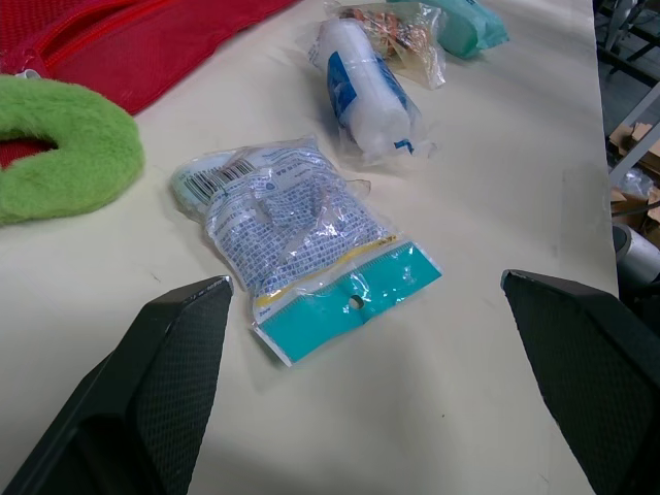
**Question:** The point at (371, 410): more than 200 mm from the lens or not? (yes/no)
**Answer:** No

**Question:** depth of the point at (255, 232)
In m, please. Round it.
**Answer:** 0.15 m

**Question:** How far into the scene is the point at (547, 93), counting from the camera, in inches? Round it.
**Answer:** 13 in

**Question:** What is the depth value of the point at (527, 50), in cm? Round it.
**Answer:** 37 cm

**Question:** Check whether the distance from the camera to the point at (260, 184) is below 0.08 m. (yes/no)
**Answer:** No

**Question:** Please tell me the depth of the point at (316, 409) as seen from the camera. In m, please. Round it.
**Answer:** 0.13 m

